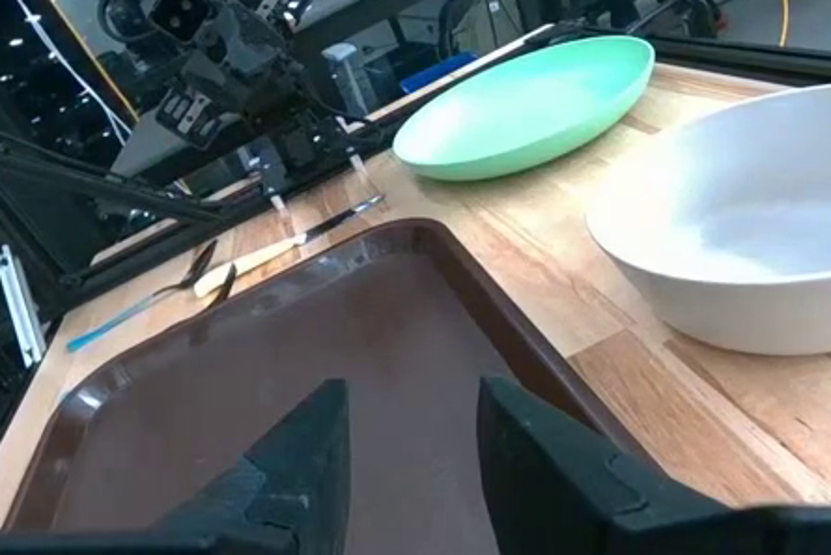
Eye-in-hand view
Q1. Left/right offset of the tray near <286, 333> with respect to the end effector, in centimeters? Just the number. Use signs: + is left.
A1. +6.5

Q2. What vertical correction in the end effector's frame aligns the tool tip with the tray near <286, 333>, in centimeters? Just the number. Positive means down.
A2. +14.1

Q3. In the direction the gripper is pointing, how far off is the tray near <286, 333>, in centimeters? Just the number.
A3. 34.6

